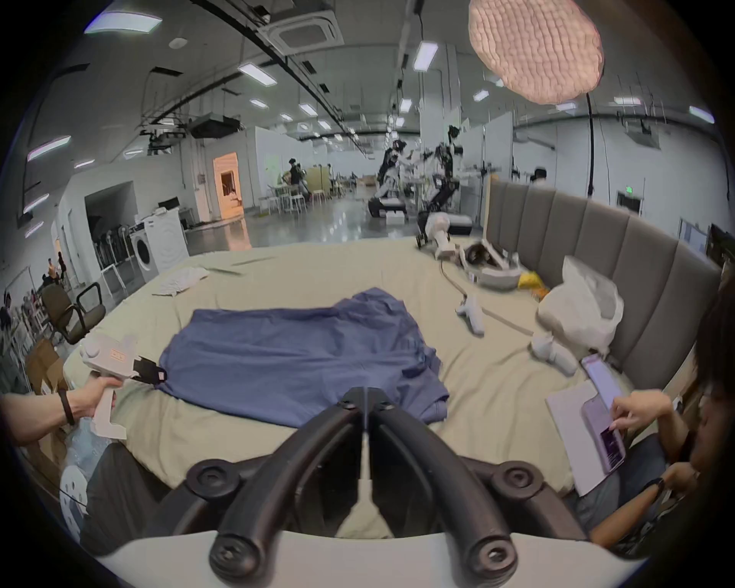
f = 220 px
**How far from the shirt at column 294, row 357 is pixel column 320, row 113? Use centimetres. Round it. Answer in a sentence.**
A string stretched from pixel column 320, row 113 to the shirt at column 294, row 357 would measure 844cm.

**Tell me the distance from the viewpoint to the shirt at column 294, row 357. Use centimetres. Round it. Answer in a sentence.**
Looking through the camera, the shirt at column 294, row 357 is about 42cm away.

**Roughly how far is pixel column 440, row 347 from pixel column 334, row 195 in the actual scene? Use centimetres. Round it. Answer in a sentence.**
The distance separating pixel column 440, row 347 and pixel column 334, row 195 is roughly 744cm.

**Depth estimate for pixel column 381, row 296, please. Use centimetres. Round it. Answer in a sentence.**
The scene depth at pixel column 381, row 296 is 59cm.

